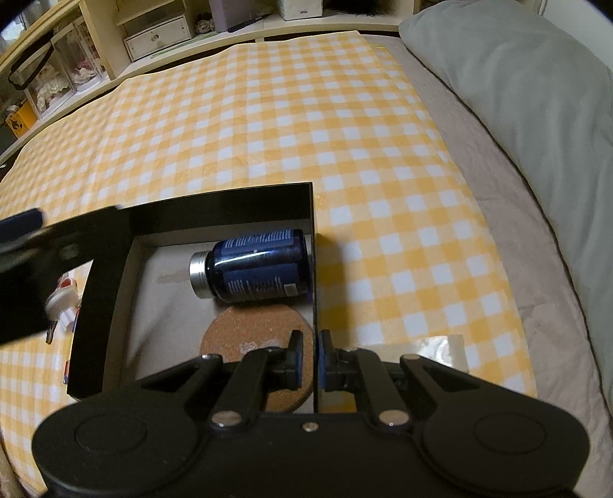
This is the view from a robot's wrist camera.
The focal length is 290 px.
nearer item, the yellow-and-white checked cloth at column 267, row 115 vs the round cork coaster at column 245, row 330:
the round cork coaster
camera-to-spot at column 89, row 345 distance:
17.9cm
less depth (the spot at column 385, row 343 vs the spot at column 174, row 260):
the spot at column 385, row 343
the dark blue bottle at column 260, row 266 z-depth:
20.0cm
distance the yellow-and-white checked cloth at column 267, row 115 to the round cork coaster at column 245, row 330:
28.0cm
